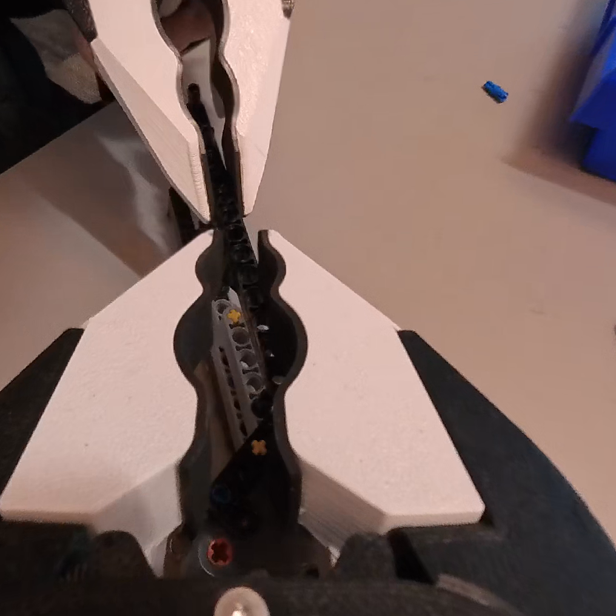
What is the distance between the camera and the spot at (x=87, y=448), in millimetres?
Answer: The camera is 68 millimetres from the spot at (x=87, y=448).
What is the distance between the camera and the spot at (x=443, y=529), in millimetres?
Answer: The camera is 67 millimetres from the spot at (x=443, y=529).
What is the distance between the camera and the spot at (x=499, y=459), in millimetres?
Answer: The camera is 76 millimetres from the spot at (x=499, y=459).
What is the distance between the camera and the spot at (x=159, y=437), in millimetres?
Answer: The camera is 72 millimetres from the spot at (x=159, y=437).
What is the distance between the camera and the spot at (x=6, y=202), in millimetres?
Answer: The camera is 216 millimetres from the spot at (x=6, y=202).
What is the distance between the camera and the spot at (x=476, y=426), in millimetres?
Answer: The camera is 81 millimetres from the spot at (x=476, y=426).
